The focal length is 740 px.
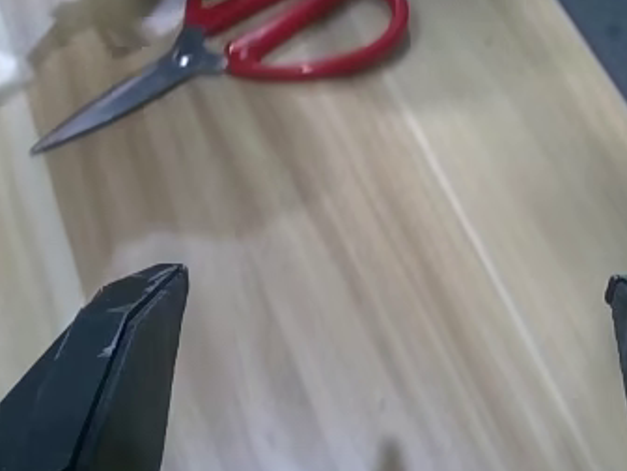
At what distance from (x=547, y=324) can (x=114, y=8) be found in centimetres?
20.7

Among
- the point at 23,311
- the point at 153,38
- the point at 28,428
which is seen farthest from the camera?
the point at 153,38

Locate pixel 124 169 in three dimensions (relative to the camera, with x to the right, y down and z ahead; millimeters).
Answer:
(-67, -23, 266)

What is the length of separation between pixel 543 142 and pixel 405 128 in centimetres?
5.8

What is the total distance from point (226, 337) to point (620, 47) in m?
0.207

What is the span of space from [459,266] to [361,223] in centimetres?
3.9

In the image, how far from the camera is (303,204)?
0.269 m

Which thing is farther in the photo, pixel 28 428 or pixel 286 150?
pixel 286 150

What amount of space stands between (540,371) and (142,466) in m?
0.183

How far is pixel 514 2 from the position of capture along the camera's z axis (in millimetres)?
333

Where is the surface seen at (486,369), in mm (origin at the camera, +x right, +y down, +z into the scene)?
(59, 45, 248)

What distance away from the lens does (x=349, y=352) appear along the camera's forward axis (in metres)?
0.245

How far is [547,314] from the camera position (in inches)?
10.27

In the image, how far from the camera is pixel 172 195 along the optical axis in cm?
26.4

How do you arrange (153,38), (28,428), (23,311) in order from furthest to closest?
1. (153,38)
2. (23,311)
3. (28,428)

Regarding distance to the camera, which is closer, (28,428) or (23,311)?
(28,428)

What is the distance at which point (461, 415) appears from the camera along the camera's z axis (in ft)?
0.786

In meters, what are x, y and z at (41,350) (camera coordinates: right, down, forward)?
(-0.084, 0.036, 0.232)

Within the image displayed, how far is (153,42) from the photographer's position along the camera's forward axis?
295mm

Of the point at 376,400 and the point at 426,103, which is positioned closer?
the point at 376,400

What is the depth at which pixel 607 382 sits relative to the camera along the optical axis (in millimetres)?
251

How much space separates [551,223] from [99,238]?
0.543 ft

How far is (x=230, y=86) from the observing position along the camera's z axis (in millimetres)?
290
